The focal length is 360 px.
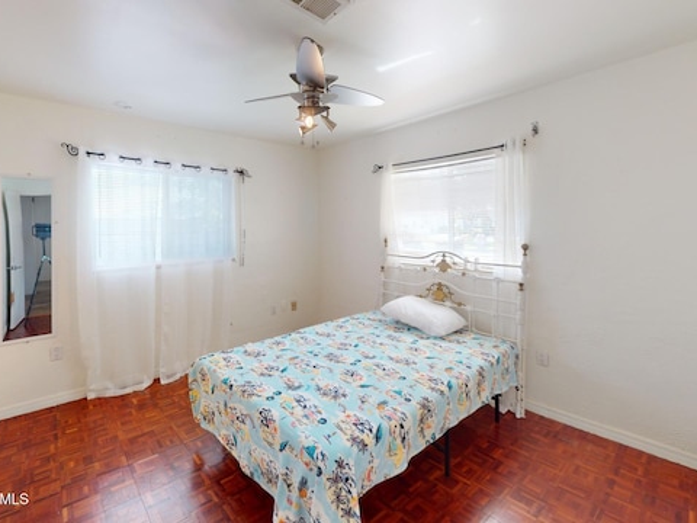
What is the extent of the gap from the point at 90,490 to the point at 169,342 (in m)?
1.61

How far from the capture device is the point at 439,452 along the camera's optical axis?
8.02 ft

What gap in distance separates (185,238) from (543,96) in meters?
3.37

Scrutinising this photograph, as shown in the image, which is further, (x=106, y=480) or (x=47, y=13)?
(x=106, y=480)

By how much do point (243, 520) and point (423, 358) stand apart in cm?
141

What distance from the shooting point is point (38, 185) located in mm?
2755

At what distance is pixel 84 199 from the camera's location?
2897mm

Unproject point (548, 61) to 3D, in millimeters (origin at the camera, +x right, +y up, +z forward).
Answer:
(1277, 1291, 2400)

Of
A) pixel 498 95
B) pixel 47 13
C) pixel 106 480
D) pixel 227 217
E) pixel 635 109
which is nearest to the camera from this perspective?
pixel 47 13

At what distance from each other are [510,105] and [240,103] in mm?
2200

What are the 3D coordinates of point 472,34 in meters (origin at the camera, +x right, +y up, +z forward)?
(0.68, 1.26, 2.03)

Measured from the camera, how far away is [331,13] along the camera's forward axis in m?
1.74

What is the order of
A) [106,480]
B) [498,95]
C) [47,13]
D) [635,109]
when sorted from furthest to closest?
[498,95] > [635,109] > [106,480] > [47,13]

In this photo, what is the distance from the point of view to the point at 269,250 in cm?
429

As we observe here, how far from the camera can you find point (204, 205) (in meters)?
3.65

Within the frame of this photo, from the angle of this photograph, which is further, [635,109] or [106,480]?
[635,109]

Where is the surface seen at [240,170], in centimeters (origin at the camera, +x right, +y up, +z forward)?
(-122, 101, 391)

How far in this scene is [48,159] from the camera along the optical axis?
109 inches

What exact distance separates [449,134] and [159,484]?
3442 millimetres

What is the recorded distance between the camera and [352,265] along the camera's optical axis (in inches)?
170

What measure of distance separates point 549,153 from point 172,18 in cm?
264

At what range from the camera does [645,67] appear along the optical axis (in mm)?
2394

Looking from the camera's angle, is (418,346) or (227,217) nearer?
(418,346)
